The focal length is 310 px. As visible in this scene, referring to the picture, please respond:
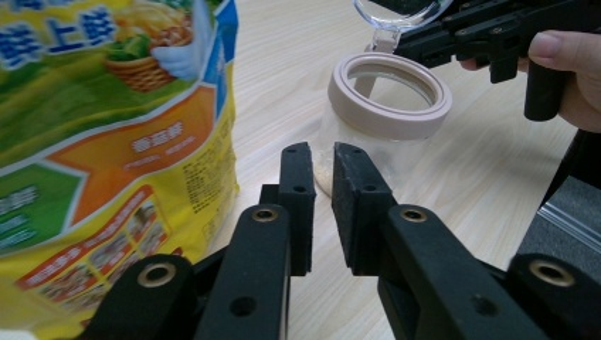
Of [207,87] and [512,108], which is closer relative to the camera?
[207,87]

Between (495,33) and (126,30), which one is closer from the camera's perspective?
(126,30)

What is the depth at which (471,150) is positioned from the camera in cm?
31.3

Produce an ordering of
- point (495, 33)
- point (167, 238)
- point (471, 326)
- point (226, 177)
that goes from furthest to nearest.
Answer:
point (495, 33), point (226, 177), point (167, 238), point (471, 326)

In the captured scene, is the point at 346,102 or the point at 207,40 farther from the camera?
the point at 346,102

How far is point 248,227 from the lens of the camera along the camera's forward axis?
0.068m

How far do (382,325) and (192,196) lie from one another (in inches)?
5.47

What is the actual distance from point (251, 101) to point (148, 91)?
230mm

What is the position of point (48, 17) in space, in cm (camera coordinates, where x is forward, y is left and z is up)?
(7.1, 5.9, 3.6)

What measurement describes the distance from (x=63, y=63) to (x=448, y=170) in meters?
0.292

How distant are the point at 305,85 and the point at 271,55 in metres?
0.074

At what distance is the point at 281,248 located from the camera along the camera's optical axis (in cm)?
6.2

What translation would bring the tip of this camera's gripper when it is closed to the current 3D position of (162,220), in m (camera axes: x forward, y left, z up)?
(0.029, 0.073, -0.021)

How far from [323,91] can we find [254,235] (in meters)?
0.308

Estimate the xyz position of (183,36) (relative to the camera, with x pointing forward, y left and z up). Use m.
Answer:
(0.102, 0.039, 0.045)

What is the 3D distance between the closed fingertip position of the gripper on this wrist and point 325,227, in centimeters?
12.7

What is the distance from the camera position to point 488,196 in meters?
0.273

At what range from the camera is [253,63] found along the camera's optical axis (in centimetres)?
37.4

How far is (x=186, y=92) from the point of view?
0.366 feet

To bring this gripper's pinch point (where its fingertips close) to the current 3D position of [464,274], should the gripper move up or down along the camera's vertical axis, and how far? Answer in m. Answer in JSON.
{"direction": "down", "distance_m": 0.017}

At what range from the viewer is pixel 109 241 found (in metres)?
0.114

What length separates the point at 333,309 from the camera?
19.3 centimetres

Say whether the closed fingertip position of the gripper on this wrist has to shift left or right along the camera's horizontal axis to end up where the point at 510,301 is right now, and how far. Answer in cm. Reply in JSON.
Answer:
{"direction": "right", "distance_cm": 2.3}

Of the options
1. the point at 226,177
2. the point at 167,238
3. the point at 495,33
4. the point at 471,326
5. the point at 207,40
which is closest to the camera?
the point at 471,326

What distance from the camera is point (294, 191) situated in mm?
81

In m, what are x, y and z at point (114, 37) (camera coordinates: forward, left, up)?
(0.084, 0.051, 0.036)
